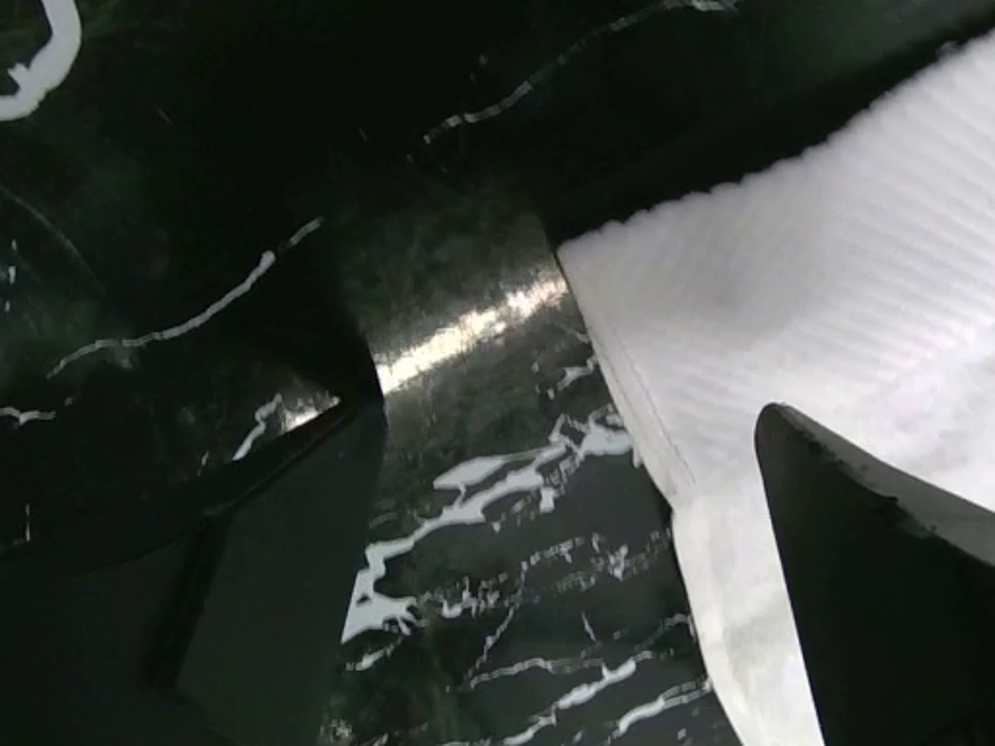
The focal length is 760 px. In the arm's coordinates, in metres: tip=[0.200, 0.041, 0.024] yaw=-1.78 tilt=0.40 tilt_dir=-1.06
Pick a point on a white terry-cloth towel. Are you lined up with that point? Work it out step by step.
White terry-cloth towel: at (962, 282)
Going straight down, the gripper lands at: (547, 374)
Gap right in the image ≈ 0.098 m
Gap up in the image ≈ 0.012 m
Image right, in the arm's axes = (cos(yaw), sin(yaw)) = (cos(-1.78), sin(-1.78)) = (-0.208, -0.978)
Image up, in the arm's axes = (-sin(yaw), cos(yaw)) = (0.978, -0.208)
Move = gap right * image right + gap up * image up = 0.098 * (-0.208, -0.978) + 0.012 * (0.978, -0.208) = (-0.009, -0.098) m
New position = tip + move = (0.200, 0.041) + (-0.009, -0.098) = (0.191, -0.057) m
Distance to move = sqrt((-0.009)^2 + (-0.098)^2) = 0.098 m
Lined up (within 0.02 m)? 0.098 >= 0.02, so no
